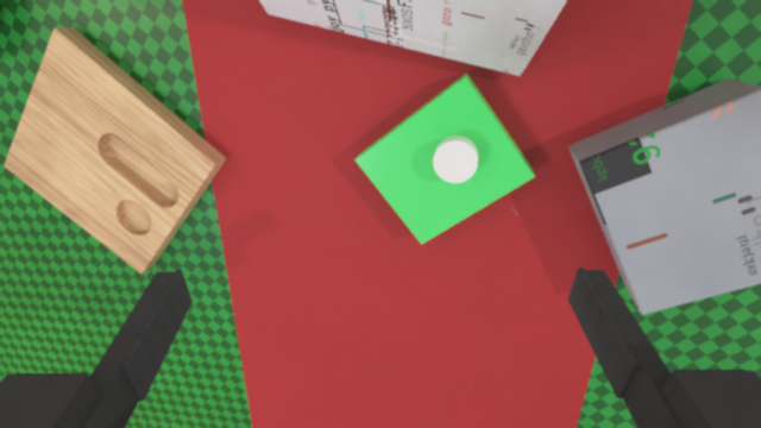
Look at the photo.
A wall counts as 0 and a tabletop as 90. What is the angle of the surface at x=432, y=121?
90 degrees
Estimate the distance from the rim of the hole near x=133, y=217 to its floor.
6 millimetres
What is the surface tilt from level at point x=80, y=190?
0 degrees
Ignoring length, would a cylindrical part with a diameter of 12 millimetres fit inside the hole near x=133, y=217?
yes
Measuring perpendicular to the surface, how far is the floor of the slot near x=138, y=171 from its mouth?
9 millimetres
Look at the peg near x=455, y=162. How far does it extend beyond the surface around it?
10 millimetres
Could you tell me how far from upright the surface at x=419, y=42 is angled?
29 degrees
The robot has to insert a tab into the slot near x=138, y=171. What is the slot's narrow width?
24 millimetres
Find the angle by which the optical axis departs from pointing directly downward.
27 degrees
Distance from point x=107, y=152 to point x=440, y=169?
211 millimetres
